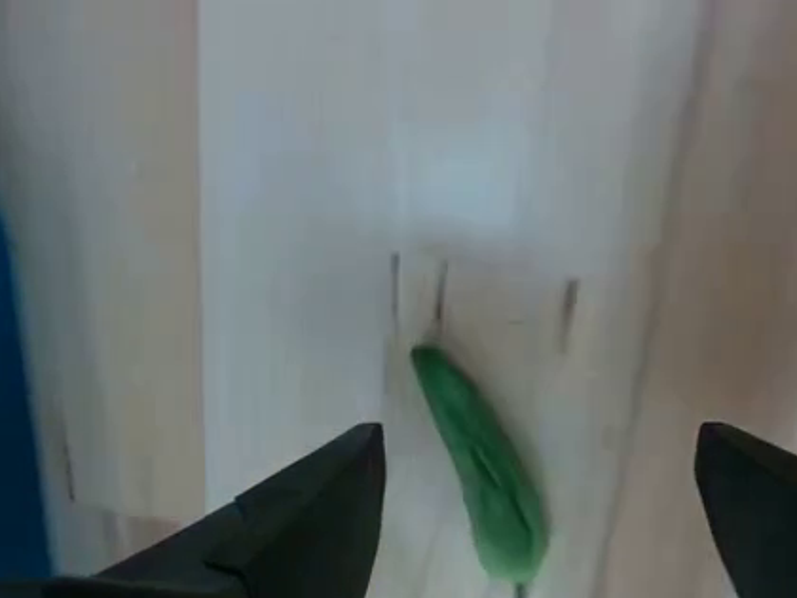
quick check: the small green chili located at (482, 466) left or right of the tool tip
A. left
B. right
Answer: A
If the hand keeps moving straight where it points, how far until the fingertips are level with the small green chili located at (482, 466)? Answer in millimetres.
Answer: 19 mm
